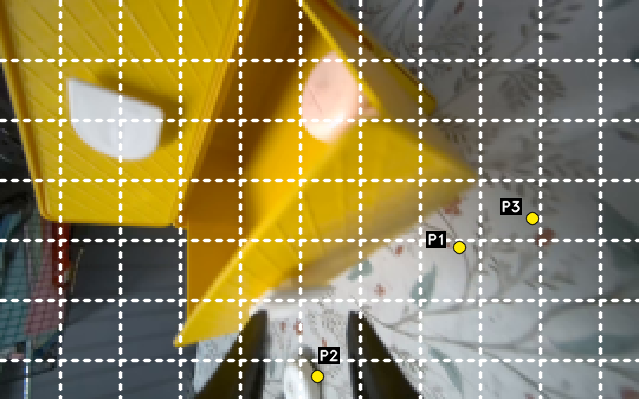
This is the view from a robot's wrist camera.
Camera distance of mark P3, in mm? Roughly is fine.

It's 125 mm away.

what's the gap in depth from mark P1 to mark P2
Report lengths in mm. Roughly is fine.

83 mm more distance.

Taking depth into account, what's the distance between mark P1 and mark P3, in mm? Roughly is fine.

About 41 mm, straight-line.

